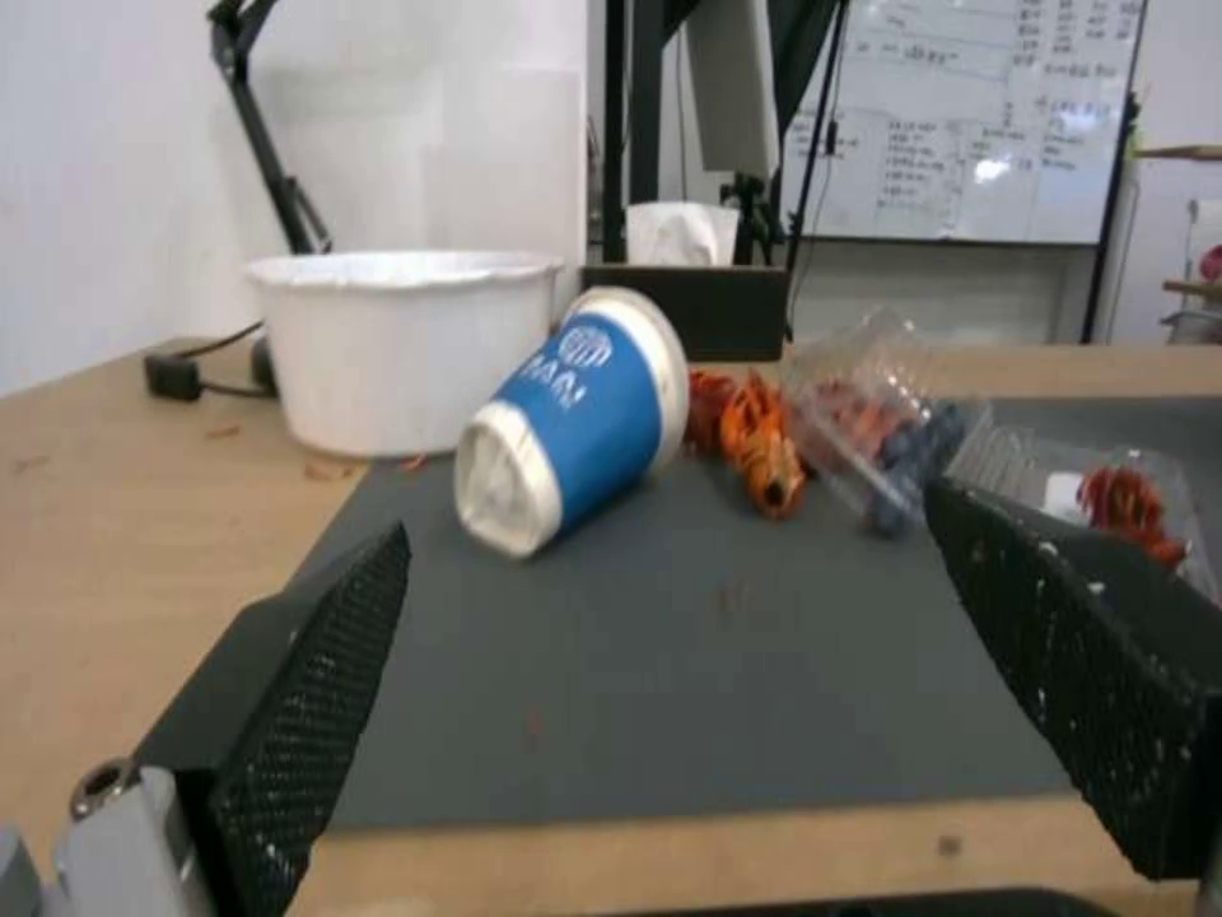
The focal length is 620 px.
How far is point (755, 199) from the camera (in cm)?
194.7
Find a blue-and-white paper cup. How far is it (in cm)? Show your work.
Pixel: (592, 415)
Opposite edges: (514, 375), (633, 482)
Span in the image = sqrt((633 - 514)**2 + (482 - 375)**2) = 160 px
Physical span ~ 8.0 cm
Distance from the camera = focal length * physical span / span in the image = 620 * 8.0 / 160 = 31.0 cm
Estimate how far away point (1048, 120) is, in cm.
243.1
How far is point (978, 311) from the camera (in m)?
2.81
